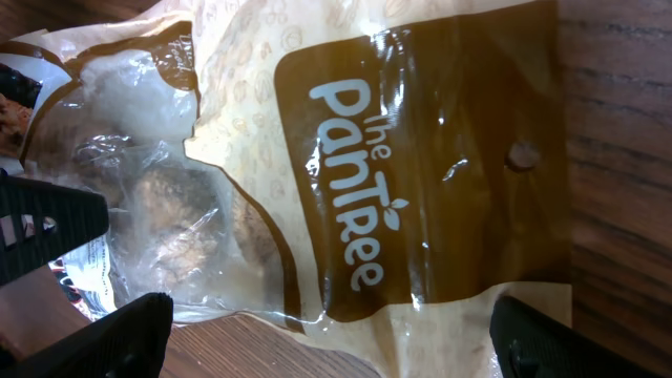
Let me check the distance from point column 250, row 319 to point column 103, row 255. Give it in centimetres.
6.6 centimetres
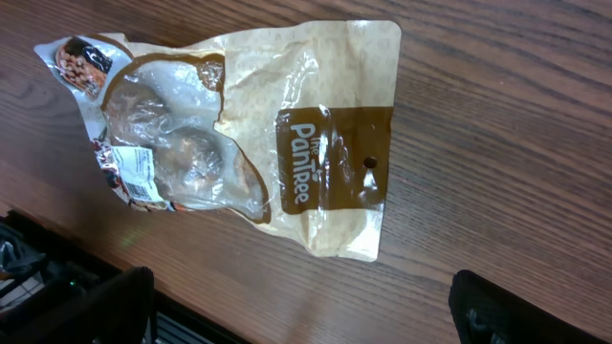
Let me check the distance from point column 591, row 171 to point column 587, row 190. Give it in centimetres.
1.1 centimetres
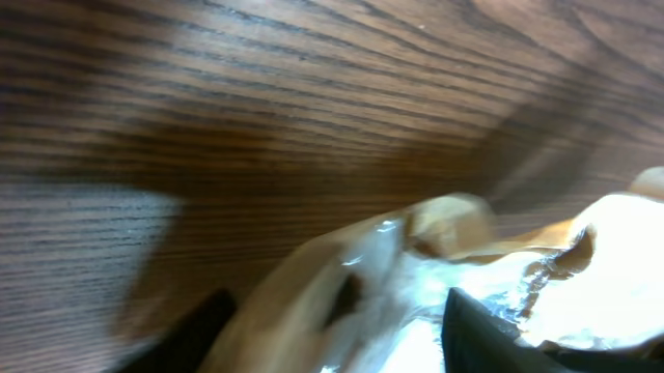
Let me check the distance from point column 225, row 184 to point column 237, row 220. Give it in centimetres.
1.5 centimetres
